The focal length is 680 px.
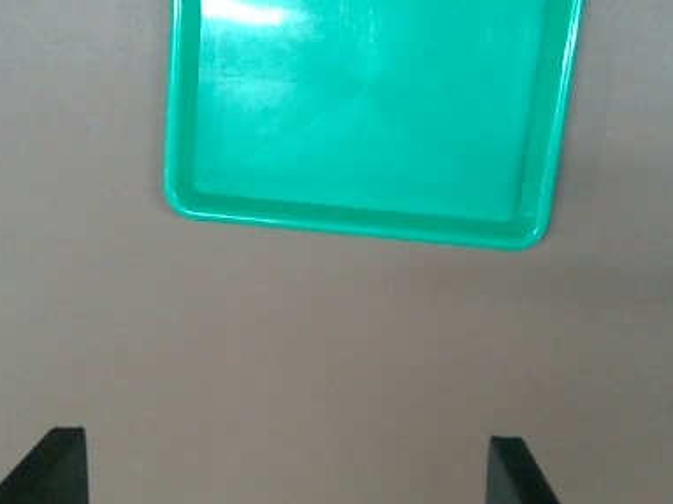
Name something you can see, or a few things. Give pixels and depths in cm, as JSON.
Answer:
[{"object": "green tray", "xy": [369, 79], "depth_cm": 58.7}]

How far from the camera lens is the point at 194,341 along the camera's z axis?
25.86 inches

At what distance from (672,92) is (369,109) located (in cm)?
26.2

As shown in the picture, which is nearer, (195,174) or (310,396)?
(195,174)

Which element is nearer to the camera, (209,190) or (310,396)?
(209,190)

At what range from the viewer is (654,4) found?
0.565m

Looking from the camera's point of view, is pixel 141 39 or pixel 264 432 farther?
pixel 264 432

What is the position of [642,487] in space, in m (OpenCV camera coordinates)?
(0.303, 0.233, 0.685)

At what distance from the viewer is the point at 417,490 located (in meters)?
0.693

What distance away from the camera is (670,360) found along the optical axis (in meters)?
0.650

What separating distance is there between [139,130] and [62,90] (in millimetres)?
77

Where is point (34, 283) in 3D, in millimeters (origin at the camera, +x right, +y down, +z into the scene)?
(-288, 30, 646)

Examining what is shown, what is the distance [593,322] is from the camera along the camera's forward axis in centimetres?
64.2

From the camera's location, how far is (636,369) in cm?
65.3

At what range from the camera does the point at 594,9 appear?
1.862ft

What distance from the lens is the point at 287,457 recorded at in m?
0.687

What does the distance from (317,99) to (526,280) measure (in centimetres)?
25.3

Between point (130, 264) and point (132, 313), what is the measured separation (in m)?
0.049
